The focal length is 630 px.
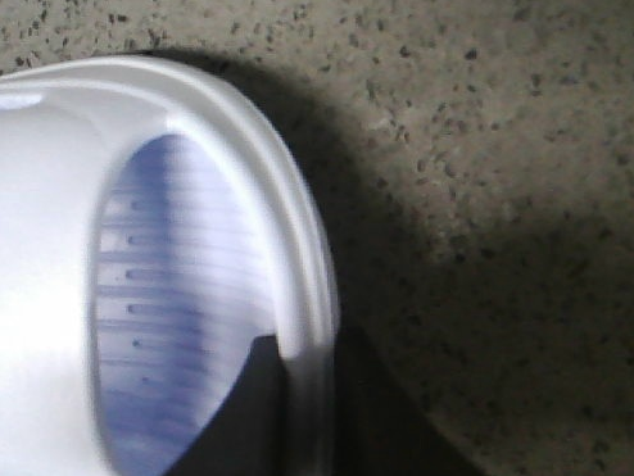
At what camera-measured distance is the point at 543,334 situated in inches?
5.05

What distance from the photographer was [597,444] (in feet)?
0.415

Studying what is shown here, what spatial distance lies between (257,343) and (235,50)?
0.076 metres

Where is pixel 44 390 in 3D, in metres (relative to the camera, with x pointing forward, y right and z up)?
(0.123, -0.052, -0.029)

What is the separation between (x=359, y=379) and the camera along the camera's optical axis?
95mm

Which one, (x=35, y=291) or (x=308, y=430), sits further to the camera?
(x=35, y=291)

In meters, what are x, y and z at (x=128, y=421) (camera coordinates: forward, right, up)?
(0.139, -0.041, -0.040)

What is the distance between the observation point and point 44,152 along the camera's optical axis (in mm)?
130

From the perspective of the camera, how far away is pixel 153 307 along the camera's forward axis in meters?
0.142

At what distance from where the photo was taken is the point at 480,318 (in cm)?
13.3

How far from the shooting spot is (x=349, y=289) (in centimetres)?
14.4

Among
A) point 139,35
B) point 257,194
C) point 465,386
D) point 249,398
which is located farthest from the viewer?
point 139,35

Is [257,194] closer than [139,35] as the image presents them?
Yes

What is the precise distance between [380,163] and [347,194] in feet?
0.034

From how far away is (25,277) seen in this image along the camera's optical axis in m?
0.125

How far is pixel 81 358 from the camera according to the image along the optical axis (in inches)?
4.72

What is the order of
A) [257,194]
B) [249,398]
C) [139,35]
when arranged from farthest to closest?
[139,35], [257,194], [249,398]

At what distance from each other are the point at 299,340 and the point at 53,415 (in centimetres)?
5.3

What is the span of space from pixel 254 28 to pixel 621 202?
0.290 ft

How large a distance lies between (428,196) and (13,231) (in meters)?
0.086

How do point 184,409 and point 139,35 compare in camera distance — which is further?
point 139,35

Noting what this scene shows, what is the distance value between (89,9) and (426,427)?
141mm

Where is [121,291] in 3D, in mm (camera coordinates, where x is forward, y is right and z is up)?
(144, -45, -12)
